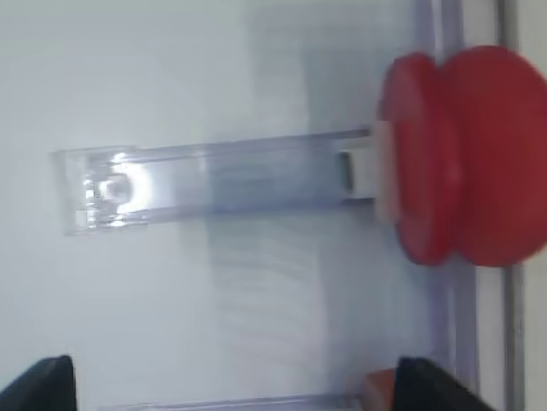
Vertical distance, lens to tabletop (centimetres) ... 29.1
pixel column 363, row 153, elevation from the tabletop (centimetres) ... 4.1
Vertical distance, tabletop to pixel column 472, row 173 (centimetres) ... 6.7
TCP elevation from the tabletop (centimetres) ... 17.8
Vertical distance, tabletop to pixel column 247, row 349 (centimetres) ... 0.0
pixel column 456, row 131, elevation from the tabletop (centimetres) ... 7.4
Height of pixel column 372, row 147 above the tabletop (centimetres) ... 4.0
